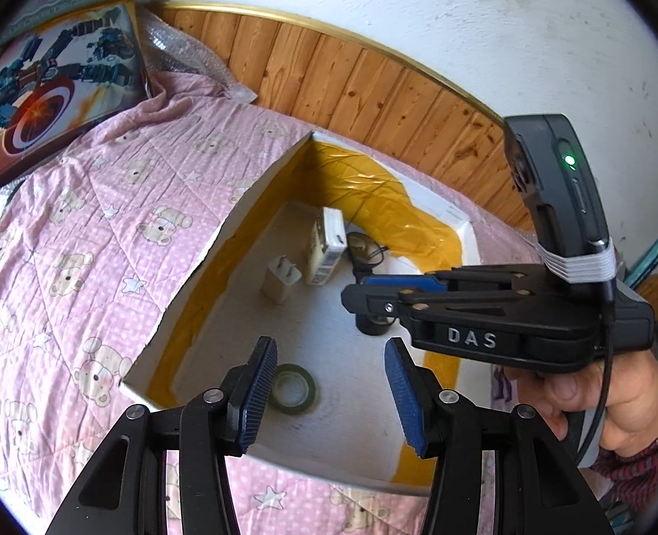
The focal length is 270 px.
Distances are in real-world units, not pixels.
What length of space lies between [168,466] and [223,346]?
0.420 feet

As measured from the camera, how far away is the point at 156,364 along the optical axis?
0.134m

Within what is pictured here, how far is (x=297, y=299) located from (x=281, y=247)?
69 millimetres

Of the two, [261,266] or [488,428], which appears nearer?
[488,428]

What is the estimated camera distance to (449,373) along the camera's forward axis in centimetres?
22.3

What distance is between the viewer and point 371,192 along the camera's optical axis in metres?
0.329

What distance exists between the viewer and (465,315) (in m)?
0.095

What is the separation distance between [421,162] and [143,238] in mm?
590

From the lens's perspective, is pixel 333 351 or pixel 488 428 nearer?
pixel 488 428

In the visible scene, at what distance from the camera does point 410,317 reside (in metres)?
0.113

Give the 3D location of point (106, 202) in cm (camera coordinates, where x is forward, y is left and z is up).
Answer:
(26.6, 29.3, 8.7)

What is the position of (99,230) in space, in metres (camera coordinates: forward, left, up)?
(0.243, 0.277, 0.047)

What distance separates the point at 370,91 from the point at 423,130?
0.482 feet

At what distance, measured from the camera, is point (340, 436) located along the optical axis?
0.225m

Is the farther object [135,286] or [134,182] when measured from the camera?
[134,182]

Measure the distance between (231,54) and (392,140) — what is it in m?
0.425

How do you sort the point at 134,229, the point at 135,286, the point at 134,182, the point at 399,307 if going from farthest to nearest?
the point at 134,182
the point at 134,229
the point at 135,286
the point at 399,307

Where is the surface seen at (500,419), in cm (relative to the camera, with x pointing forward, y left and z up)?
(6.4, -5.4, -4.7)

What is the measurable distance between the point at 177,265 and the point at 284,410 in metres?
0.186

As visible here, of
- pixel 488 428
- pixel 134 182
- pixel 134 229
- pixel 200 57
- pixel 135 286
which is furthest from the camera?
pixel 200 57

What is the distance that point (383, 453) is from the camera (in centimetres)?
22.5

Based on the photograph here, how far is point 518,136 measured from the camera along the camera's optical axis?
7.9 cm

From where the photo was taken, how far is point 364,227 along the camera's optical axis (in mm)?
373
